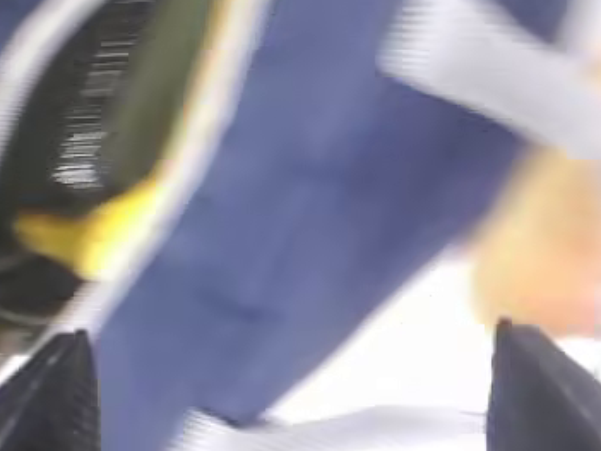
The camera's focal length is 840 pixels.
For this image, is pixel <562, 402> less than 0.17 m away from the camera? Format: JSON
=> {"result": true}
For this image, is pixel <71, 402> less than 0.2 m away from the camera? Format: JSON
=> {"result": true}
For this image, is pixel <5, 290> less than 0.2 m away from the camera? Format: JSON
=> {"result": false}
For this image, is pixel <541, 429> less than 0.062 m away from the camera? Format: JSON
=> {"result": false}
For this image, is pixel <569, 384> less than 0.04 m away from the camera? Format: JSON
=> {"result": false}
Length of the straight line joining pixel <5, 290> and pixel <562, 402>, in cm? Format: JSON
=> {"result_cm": 20.6}
